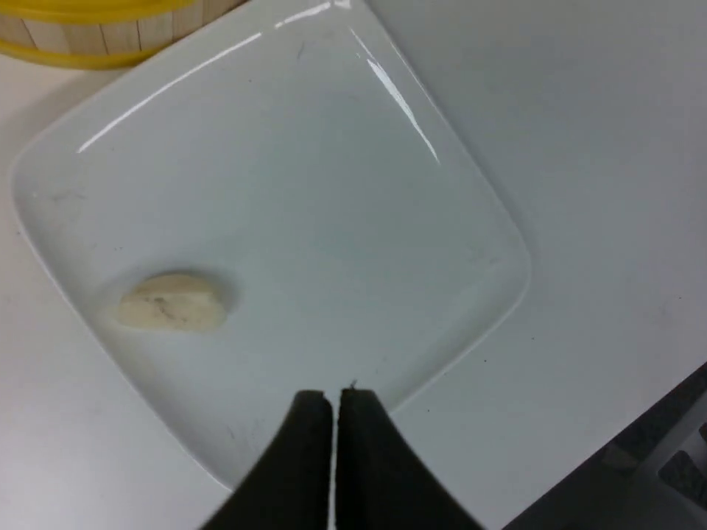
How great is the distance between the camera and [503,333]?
41.6 cm

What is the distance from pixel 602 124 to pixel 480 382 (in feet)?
0.625

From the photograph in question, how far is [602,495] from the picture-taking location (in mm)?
572

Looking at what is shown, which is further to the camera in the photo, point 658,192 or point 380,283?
point 658,192

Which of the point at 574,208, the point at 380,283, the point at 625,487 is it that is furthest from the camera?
the point at 625,487

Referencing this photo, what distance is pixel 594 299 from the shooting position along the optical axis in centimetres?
43.6

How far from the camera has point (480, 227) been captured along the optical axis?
1.343 feet

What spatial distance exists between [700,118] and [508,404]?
0.794 feet

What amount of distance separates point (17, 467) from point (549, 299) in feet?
1.055

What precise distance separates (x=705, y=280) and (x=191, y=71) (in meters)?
0.359

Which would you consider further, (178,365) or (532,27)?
(532,27)

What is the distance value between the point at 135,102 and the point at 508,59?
234mm

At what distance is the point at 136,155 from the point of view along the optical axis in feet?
1.183

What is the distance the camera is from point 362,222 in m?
0.391

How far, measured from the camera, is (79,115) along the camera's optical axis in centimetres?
34.3

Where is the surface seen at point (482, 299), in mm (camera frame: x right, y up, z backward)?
(78, -21, -408)

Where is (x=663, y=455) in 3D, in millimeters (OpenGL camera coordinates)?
(271, -167, -598)

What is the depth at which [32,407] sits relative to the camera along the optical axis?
344 mm

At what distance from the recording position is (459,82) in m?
0.423

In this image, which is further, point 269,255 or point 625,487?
point 625,487

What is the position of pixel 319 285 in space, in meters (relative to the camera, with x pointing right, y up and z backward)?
(-0.019, -0.012, -0.381)

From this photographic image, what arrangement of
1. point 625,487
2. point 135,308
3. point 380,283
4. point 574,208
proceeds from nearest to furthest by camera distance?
point 135,308
point 380,283
point 574,208
point 625,487

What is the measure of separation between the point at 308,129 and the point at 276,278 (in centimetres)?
8.9
